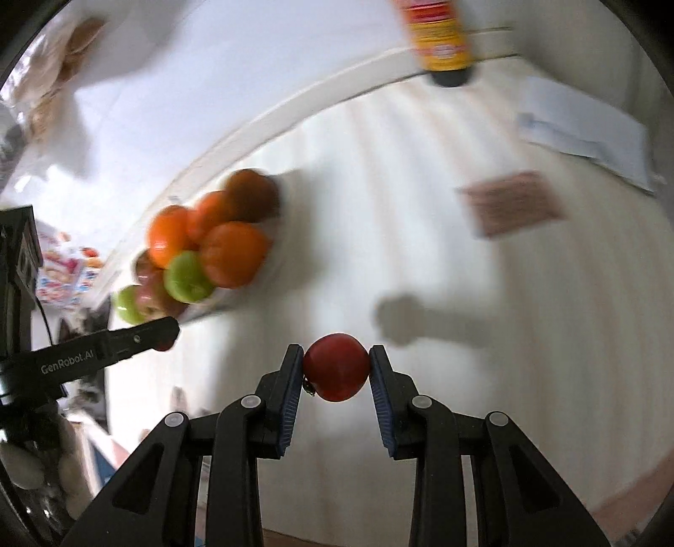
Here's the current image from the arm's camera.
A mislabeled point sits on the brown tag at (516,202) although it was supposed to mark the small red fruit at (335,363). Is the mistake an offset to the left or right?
Right.
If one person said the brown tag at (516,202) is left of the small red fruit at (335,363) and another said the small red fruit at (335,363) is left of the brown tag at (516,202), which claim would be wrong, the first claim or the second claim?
The first claim.
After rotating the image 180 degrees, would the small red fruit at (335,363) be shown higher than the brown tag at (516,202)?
Yes.
